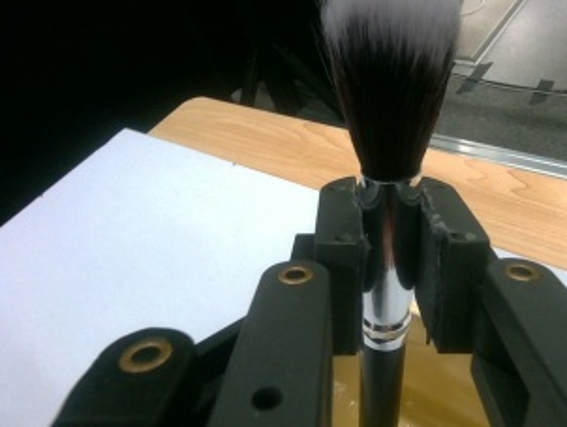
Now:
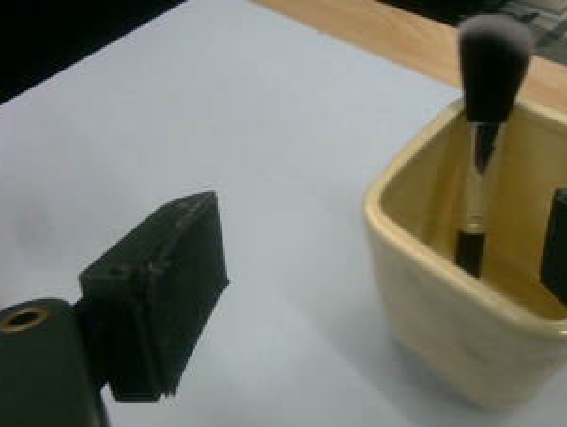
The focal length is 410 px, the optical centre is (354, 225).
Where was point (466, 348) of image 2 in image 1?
out of view
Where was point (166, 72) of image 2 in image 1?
[85, 231]
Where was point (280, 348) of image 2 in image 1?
out of view
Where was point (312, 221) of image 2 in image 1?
hidden
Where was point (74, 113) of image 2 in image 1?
out of view
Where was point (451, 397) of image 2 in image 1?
out of view
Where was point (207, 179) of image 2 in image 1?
hidden
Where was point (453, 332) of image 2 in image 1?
out of view
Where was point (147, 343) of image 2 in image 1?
on the gripper
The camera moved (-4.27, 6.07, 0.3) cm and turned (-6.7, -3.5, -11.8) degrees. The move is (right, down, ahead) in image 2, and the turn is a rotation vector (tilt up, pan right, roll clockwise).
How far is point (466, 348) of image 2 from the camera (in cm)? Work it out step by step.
In image 1: out of view, so can't triangulate
Estimated depth: about 14.6 cm
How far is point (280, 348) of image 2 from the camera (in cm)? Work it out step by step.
In image 1: out of view, so can't triangulate
Estimated depth: about 23.2 cm
